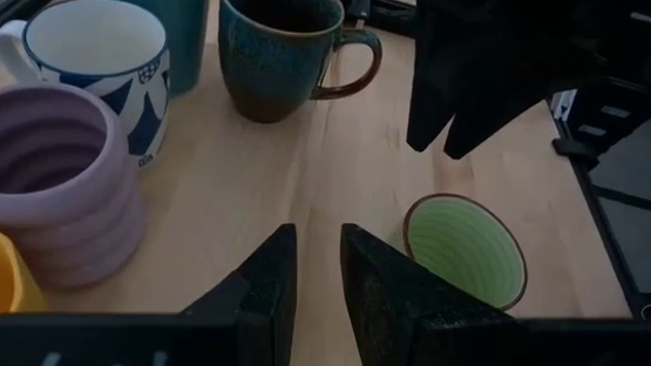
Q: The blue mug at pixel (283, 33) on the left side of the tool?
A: yes
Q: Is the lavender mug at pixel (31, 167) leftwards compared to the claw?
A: yes
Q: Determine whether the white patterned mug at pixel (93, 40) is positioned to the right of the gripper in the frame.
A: no
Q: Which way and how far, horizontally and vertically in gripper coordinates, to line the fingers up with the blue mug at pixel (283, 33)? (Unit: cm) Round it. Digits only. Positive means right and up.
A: [-2, 6]
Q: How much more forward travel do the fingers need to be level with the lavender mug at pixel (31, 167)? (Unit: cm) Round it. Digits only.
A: 12
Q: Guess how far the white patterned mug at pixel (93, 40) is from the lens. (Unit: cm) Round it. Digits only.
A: 23
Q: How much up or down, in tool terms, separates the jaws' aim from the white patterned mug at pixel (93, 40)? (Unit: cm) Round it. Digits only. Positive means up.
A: 6
